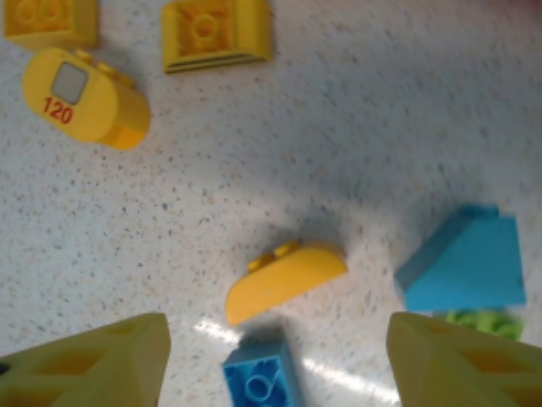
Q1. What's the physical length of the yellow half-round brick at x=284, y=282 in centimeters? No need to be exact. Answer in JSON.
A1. {"value_cm": 6}

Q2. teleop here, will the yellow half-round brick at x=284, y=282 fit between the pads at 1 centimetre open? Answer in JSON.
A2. {"value": false}

